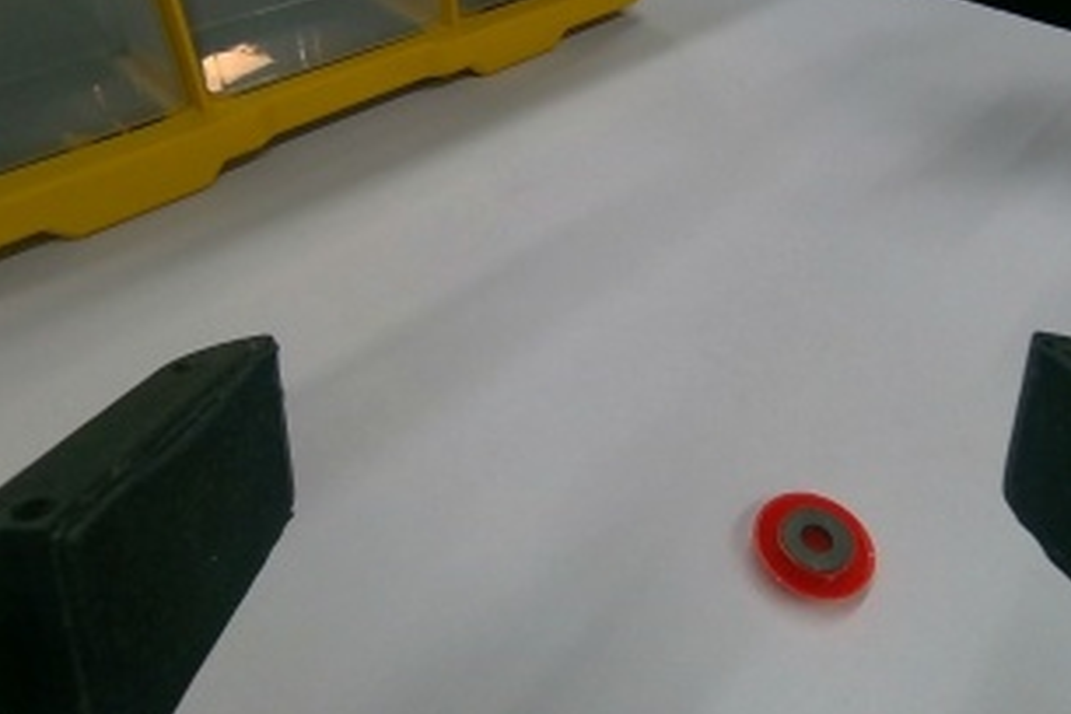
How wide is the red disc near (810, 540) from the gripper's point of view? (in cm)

about 2.9 centimetres

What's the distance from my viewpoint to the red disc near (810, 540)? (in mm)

about 188 millimetres

